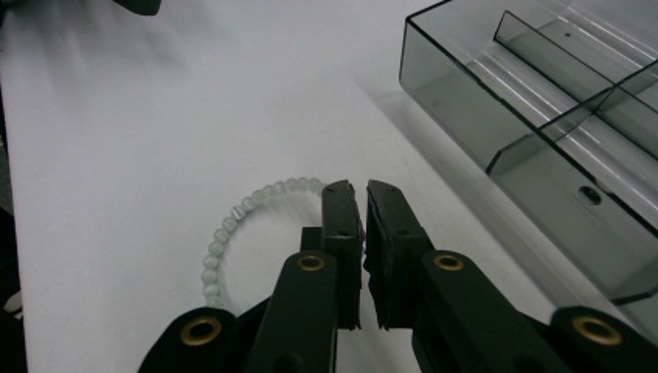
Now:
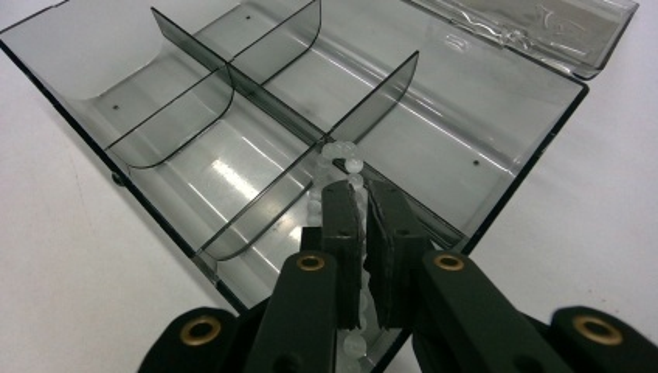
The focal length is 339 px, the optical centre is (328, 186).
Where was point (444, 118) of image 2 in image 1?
out of view
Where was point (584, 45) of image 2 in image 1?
out of view
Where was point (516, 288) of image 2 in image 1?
out of view
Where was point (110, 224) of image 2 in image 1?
[451, 222]
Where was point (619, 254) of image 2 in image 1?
out of view
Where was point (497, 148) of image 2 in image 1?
out of view
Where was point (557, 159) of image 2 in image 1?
out of view
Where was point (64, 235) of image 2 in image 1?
hidden
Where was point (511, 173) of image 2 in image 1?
out of view
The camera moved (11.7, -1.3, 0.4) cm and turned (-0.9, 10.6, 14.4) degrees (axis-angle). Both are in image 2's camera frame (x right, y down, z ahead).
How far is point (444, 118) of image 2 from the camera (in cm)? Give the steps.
In image 1: out of view, so can't triangulate
Estimated depth ~ 15.8 cm
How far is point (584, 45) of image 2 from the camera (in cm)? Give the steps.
In image 1: out of view, so can't triangulate
Estimated depth ~ 13.2 cm
